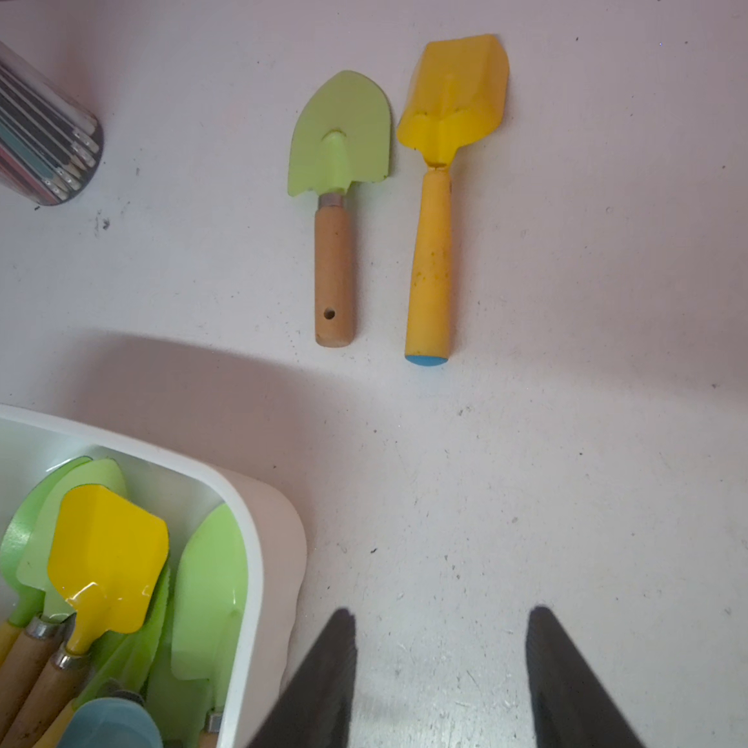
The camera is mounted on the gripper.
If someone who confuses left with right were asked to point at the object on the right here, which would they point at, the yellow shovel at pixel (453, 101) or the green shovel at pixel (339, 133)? the green shovel
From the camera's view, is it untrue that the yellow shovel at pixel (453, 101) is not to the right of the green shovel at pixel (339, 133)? yes
